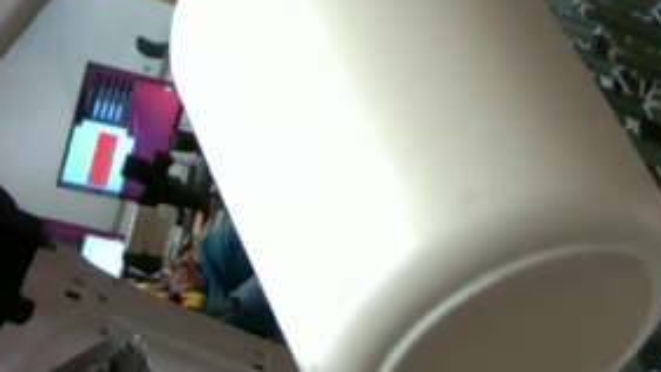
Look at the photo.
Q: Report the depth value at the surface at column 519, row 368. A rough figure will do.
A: The camera is 12 cm from the surface at column 519, row 368.
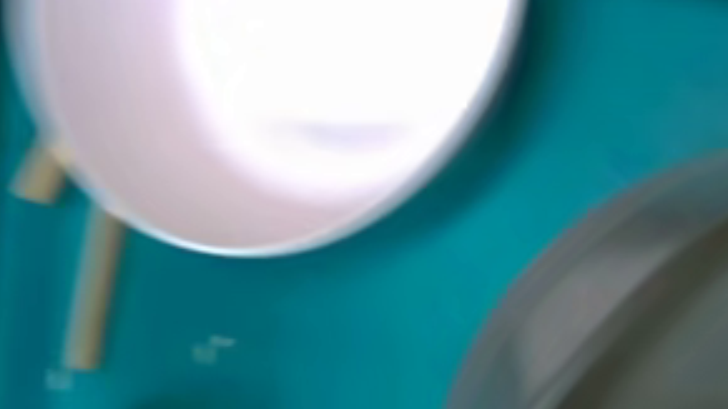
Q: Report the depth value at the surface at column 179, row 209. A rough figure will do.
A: The camera is 19 cm from the surface at column 179, row 209.
